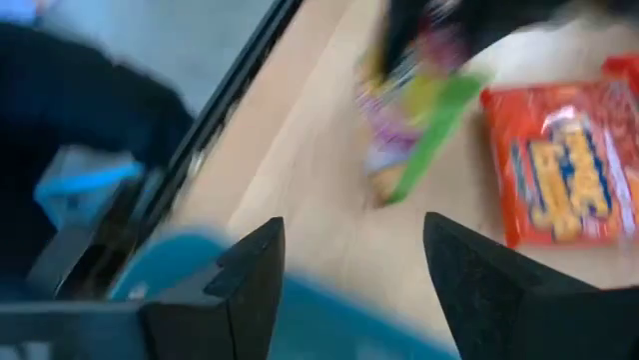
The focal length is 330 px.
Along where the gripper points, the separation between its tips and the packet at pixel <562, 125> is 5.9 inches.
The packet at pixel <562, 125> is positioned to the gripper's right.
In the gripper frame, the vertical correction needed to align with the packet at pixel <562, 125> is 0.3 inches up.
